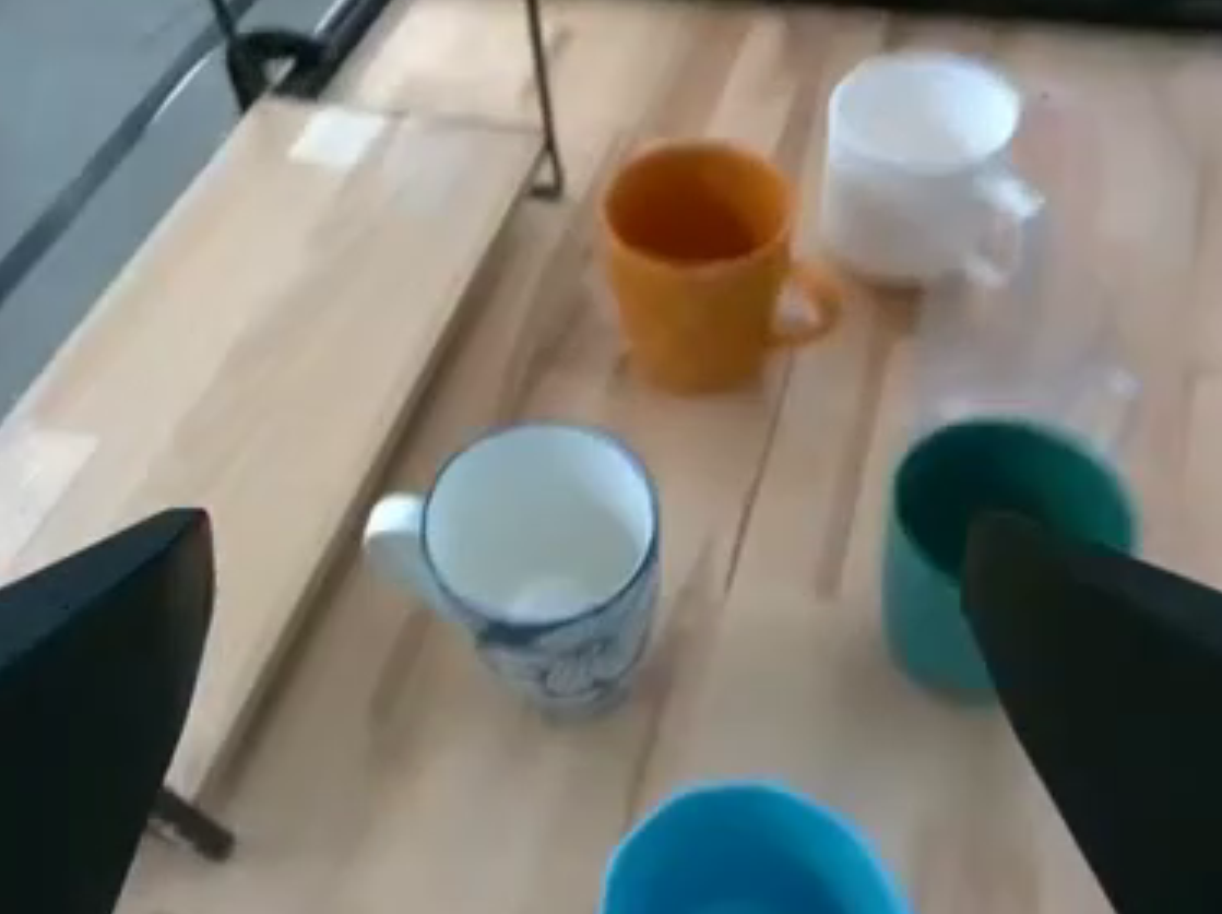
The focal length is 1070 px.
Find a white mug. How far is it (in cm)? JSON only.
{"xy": [522, 545], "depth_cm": 39.9}
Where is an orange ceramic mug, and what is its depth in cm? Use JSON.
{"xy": [702, 312], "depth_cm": 47.3}
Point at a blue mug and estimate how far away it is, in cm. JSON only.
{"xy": [745, 873], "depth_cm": 35.6}
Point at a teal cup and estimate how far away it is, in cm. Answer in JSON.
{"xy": [994, 463], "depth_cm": 38.9}
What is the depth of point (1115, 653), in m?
0.084
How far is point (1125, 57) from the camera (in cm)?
64.1
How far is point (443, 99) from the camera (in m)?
0.716
